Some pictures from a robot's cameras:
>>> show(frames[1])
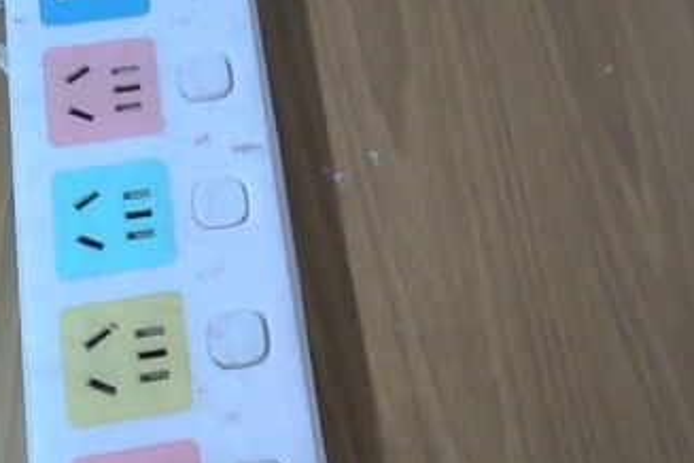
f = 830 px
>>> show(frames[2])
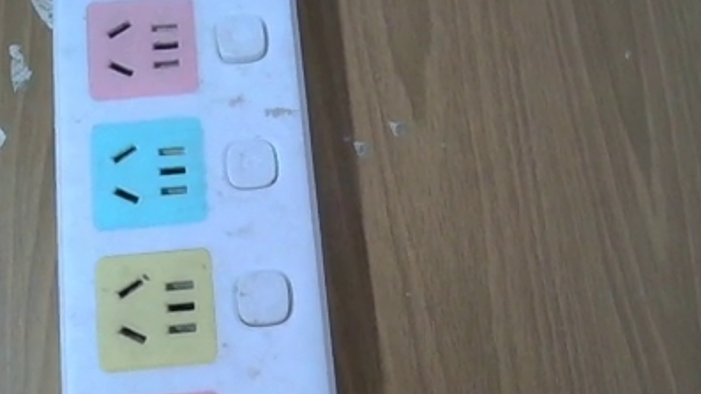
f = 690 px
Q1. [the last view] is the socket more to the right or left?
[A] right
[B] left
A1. B

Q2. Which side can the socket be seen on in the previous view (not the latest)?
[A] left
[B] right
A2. A

